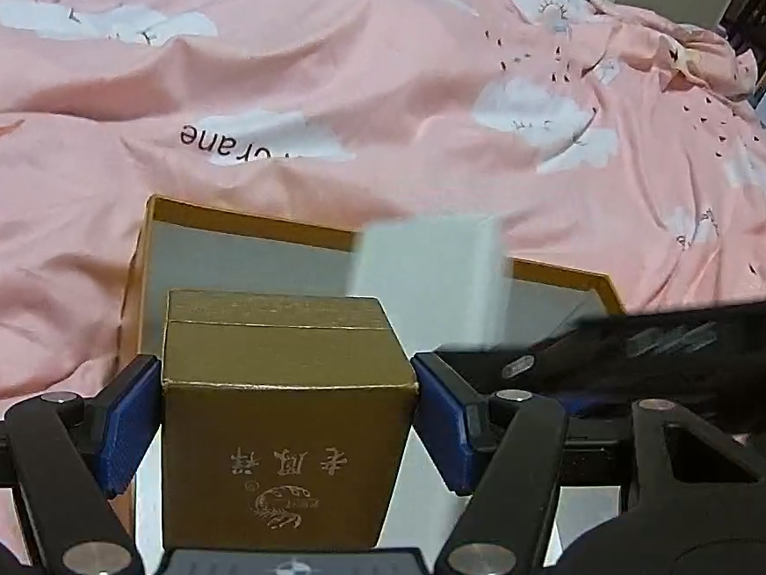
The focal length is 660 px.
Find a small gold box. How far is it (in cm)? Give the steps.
Position in the image: (286, 396)
Endpoints: (163, 418), (410, 426)
Span in pixels = sqrt((410 - 163)^2 + (426 - 418)^2) = 247 px
Actual span: about 5.3 cm
Distance from the camera = focal length * actual span / span in pixels = 660 * 5.3 / 247 = 14.2 cm
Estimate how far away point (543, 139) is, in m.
0.71
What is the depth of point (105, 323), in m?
0.37
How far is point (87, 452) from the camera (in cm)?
9.8
